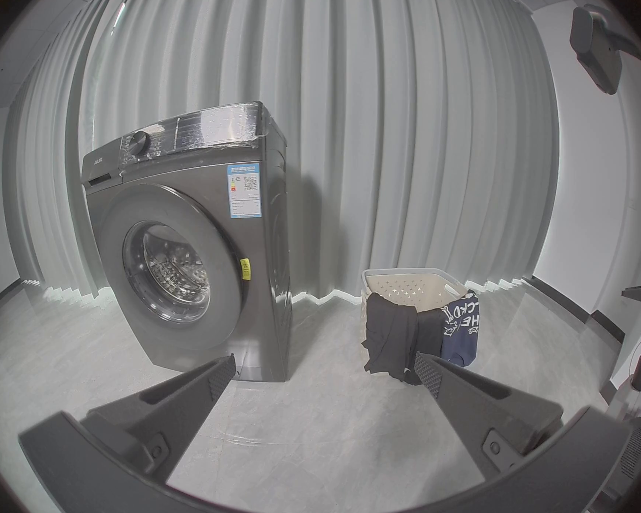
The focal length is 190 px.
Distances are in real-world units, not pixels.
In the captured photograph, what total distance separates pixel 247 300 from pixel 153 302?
32.9 centimetres

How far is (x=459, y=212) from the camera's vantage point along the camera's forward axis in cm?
96.9

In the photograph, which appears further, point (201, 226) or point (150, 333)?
point (150, 333)

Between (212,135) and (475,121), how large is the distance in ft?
4.620

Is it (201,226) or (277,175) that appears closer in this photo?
(201,226)

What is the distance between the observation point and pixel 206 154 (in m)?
0.326

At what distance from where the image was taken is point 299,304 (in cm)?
109.9

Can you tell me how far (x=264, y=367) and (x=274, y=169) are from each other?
610 millimetres

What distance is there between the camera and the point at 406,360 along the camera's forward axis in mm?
501

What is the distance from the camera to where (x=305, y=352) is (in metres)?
0.769

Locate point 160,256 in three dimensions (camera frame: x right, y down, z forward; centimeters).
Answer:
(-47.1, -0.4, 46.4)

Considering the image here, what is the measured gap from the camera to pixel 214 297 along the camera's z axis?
0.420m

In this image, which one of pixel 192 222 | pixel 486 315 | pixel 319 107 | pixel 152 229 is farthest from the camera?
pixel 486 315

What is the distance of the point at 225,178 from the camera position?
13.77 inches

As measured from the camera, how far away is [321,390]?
599 millimetres

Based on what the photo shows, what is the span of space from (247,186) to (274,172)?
125mm

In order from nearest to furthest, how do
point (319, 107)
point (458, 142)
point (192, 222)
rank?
point (192, 222)
point (319, 107)
point (458, 142)

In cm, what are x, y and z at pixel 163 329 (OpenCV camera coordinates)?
(-47.7, 22.0, 45.5)

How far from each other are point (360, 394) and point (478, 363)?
57.1cm

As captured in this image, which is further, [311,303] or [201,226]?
[311,303]

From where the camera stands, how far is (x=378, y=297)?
0.543 m

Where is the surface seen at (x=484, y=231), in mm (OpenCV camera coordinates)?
(1165, -182, 1096)

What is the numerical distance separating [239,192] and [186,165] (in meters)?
0.135
